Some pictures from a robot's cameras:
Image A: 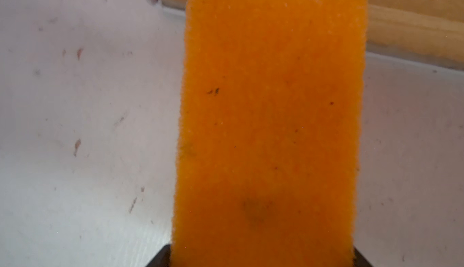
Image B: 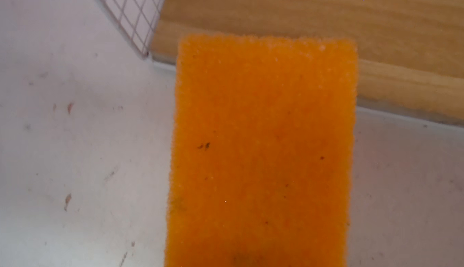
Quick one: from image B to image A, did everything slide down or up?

up

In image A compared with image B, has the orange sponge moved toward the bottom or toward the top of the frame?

toward the top

